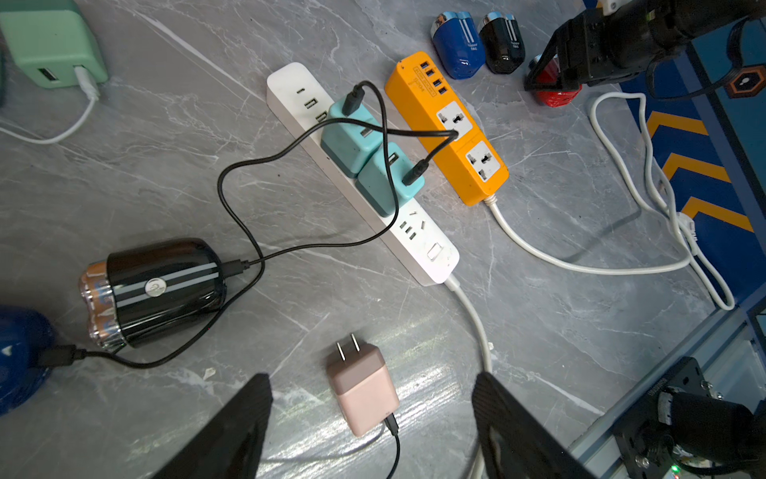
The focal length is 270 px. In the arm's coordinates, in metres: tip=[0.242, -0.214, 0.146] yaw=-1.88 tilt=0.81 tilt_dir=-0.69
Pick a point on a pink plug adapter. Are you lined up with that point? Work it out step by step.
Pink plug adapter: pixel (364, 394)
Spot straight below the gripper: (313, 346)
Gap right in the image ≈ 0.034 m
Gap up in the image ≈ -0.029 m
Image right, in the arm's axes = (cos(yaw), sin(yaw)) = (cos(-1.88), sin(-1.88)) = (-0.304, -0.953)
Image up, in the arm's axes = (-sin(yaw), cos(yaw)) = (0.953, -0.304)
Move = gap right · image right + gap up · image up = 0.034 · (-0.304, -0.953) + (-0.029) · (0.953, -0.304) = (-0.038, -0.024) m
Target = tip + move = (0.242, -0.214) + (-0.038, -0.024) = (0.204, -0.238) m
Length of the move = √((-0.038)² + (-0.024)²) = 0.045 m
Lined up (within 0.02 m)? 0.045 ≥ 0.02, so no
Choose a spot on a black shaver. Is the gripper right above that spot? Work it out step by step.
Black shaver: pixel (156, 291)
Spot straight below the gripper: (313, 346)
Gap right in the image ≈ -0.099 m
Gap up in the image ≈ 0.035 m
Image right, in the arm's axes = (cos(yaw), sin(yaw)) = (cos(-1.88), sin(-1.88)) = (-0.304, -0.953)
Image up, in the arm's axes = (-sin(yaw), cos(yaw)) = (0.953, -0.304)
Move = gap right · image right + gap up · image up = -0.099 · (-0.304, -0.953) + 0.035 · (0.953, -0.304) = (0.063, 0.084) m
Target = tip + move = (0.242, -0.214) + (0.063, 0.084) = (0.305, -0.130) m
Length of the move = √(0.063² + 0.084²) = 0.105 m
Lined up (within 0.02 m)? 0.105 ≥ 0.02, so no
